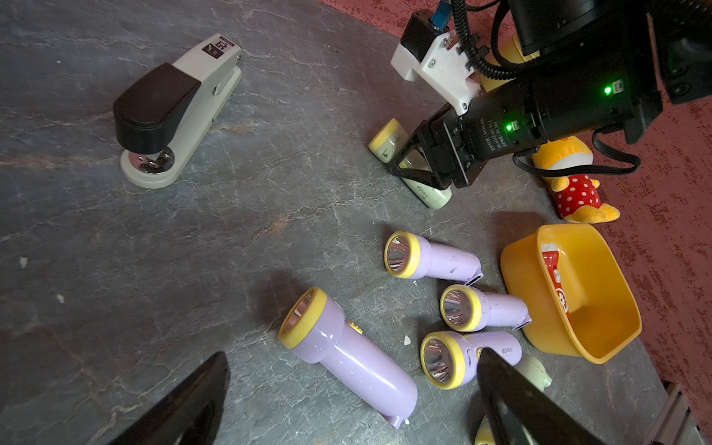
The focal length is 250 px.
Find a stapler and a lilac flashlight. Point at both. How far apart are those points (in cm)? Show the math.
Stapler: pixel (167, 110), depth ≈ 16.3 cm
Lilac flashlight: pixel (325, 339), depth ≈ 17.6 cm
Gap in the image plane ≈ 17.7 cm
Depth gap = 17.6 - 16.3 = 1.3 cm
Straight-line distance = sqrt(gap in the image plane^2 + depth gap^2) = sqrt(17.7^2 + 1.3^2) = 17.7 cm
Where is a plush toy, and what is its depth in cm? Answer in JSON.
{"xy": [579, 206], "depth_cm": 49.1}
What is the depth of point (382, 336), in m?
0.244
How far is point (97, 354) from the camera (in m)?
0.151
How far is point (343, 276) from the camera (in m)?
0.247
